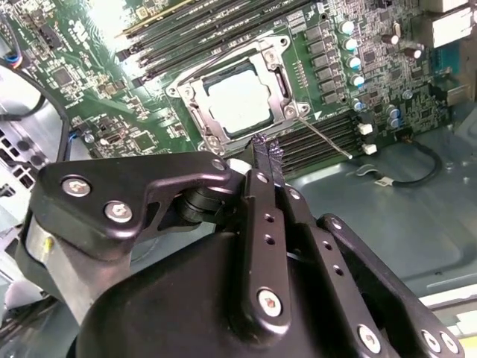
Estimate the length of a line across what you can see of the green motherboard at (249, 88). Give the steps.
Real size ≈ 31.0 cm
Opposite edges: (48, 88), (431, 88)
Size in the image = 431 − 48 = 383 px
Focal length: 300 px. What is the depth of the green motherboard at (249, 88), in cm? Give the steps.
Depth = focal length × real size / size in the image = 300 × 31.0 / 383 = 24.3 cm
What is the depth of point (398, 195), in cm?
22.1
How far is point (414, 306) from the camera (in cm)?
8.7
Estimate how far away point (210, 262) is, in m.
0.07
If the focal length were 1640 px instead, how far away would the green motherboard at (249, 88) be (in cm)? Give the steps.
Depth = focal length × real size / size in the image = 1640 × 31.0 / 383 = 132.7 cm
